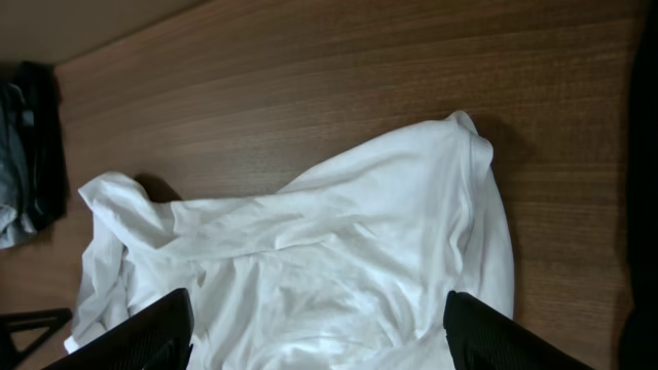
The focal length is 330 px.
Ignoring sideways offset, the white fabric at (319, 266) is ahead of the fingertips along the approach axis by 17.5 cm.
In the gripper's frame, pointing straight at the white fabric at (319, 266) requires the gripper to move down.
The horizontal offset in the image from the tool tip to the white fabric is 0.7 cm to the left.
